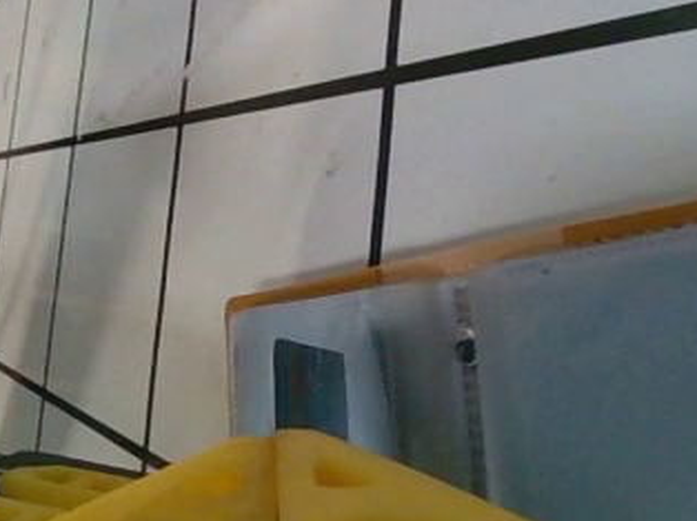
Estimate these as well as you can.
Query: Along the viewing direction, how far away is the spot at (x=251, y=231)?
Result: approx. 22.1 centimetres
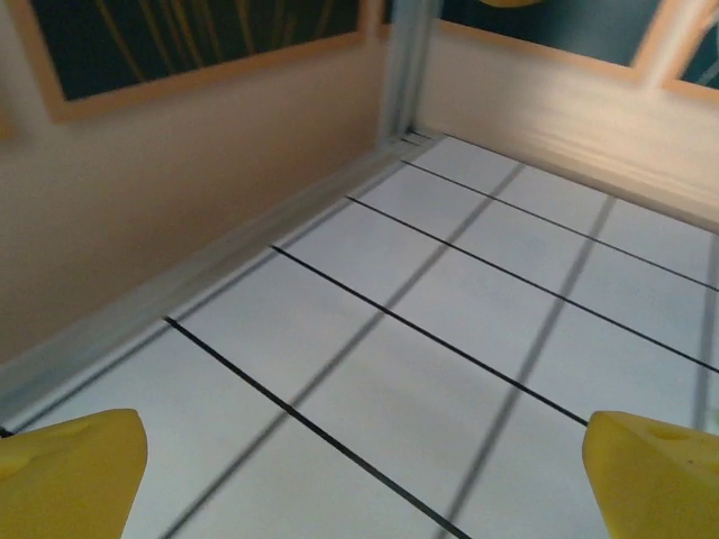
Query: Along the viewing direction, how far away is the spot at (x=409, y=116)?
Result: approx. 58.7 centimetres
